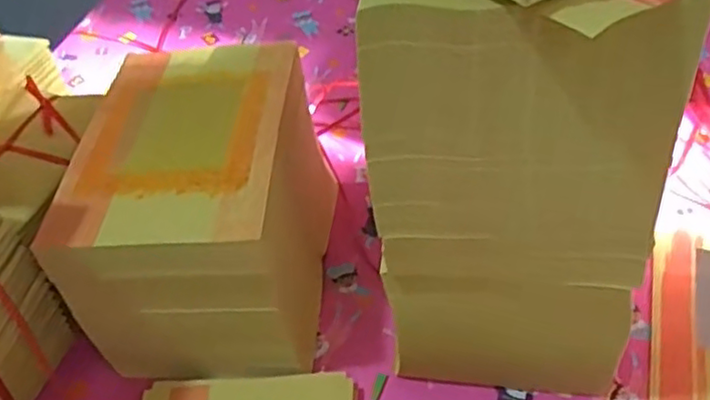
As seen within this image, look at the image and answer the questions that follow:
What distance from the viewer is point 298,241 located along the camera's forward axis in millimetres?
545

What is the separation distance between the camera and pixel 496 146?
352mm

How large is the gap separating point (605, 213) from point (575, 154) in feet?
0.157

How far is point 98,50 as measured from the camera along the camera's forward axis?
0.870 m

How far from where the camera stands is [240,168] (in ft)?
1.586

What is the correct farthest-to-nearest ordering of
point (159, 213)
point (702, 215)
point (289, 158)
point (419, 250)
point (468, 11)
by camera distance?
1. point (702, 215)
2. point (289, 158)
3. point (159, 213)
4. point (419, 250)
5. point (468, 11)

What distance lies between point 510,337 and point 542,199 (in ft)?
0.462

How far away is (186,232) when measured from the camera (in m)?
0.452

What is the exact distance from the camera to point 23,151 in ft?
1.828

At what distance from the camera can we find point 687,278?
1.894 ft

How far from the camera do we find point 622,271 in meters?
0.401

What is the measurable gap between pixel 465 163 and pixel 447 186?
0.067ft

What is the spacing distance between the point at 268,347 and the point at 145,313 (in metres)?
0.096

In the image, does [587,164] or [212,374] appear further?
[212,374]

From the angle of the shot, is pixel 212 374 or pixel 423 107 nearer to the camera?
pixel 423 107

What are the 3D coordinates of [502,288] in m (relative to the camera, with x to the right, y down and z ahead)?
(0.098, 0.059, 0.435)

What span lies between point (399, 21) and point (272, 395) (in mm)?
318

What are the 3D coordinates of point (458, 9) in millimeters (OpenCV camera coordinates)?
(49, -89, 307)

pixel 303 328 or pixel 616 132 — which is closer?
pixel 616 132

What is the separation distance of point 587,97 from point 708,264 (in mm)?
349

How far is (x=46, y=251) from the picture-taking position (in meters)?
0.453

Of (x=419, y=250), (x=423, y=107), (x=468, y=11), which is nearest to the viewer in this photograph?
(x=468, y=11)

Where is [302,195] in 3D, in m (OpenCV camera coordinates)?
(-0.045, -0.004, 0.566)
